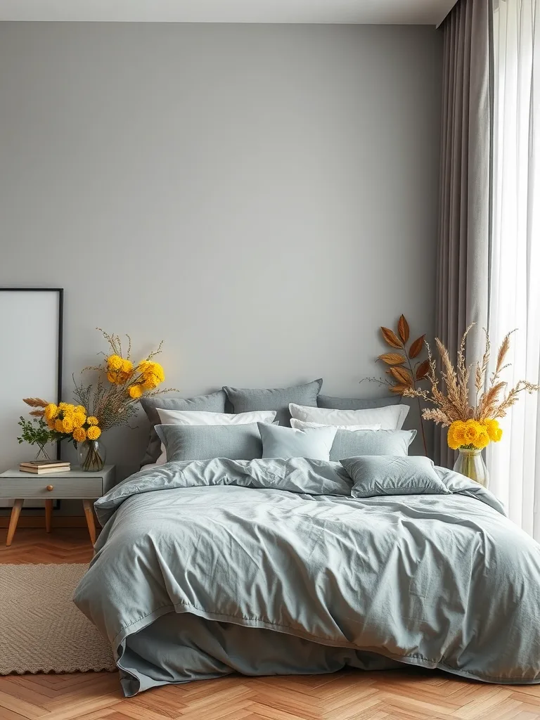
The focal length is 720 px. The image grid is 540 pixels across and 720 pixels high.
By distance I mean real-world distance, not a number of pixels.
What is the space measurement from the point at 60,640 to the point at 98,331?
2416 millimetres

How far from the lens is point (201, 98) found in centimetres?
500

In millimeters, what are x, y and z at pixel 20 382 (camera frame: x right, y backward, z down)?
(-1715, -4938, 157)

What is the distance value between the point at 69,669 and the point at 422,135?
159 inches

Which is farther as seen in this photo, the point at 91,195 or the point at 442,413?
the point at 91,195

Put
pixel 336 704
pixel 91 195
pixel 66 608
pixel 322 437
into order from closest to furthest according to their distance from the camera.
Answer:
pixel 336 704, pixel 66 608, pixel 322 437, pixel 91 195

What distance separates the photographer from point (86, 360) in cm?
496

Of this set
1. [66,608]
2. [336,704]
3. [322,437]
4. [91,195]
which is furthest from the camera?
[91,195]

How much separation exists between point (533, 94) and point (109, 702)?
11.4 feet

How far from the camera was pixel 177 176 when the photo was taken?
499 cm

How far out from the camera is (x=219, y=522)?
2.79m

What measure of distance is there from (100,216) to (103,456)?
64.9 inches

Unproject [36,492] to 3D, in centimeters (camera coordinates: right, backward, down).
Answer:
(-146, -449, 83)

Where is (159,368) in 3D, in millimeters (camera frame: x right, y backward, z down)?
(-739, -4832, 59)

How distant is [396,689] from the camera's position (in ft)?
8.51

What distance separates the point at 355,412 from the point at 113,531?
2.06m

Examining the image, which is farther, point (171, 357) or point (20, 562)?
point (171, 357)

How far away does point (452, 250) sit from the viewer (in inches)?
183

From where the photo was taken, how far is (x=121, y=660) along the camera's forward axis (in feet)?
8.41

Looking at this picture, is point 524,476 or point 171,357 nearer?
point 524,476

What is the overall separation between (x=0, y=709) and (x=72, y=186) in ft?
11.5

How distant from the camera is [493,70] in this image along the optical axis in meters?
4.29

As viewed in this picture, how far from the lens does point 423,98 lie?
5043mm
